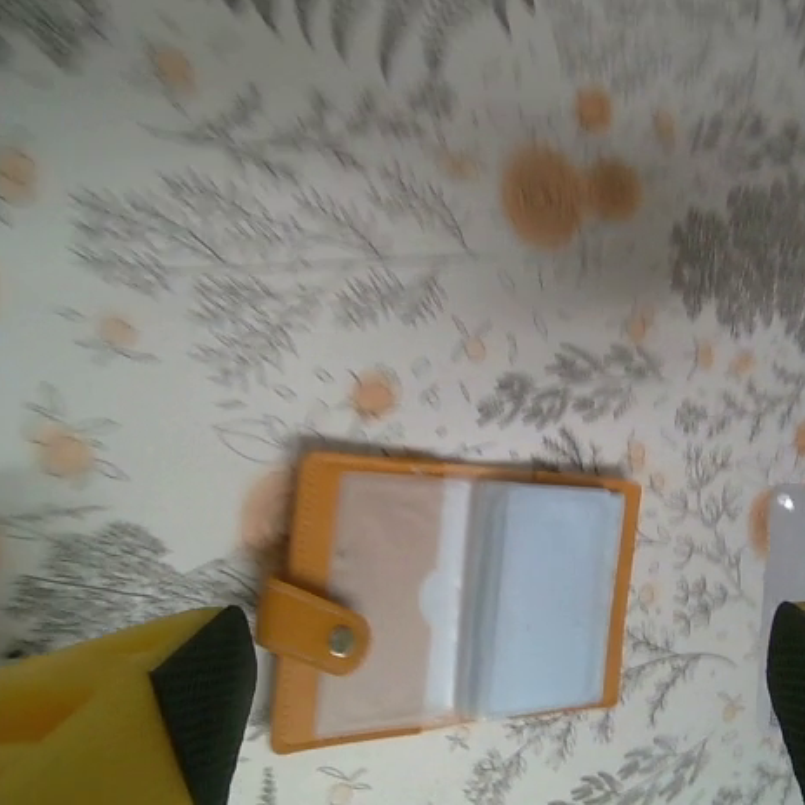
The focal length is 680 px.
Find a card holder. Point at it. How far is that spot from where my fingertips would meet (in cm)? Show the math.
Where the fingertips would meet: at (511, 636), depth ≈ 9.4 cm
Card holder: at (479, 579), depth ≈ 27.4 cm
Ahead = object depth − fingertip depth = 27.4 − 9.4 = 18.0 cm
Right of the fingertips ≈ -0.9 cm
Down from the fingertips ≈ 4.3 cm
Distance = √(ahead² + right² + down²) = √(18.0² + (-0.9)² + 4.3²) = 18.5 cm
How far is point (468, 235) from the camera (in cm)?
28.6
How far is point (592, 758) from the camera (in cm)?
30.9
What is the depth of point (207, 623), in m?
0.08
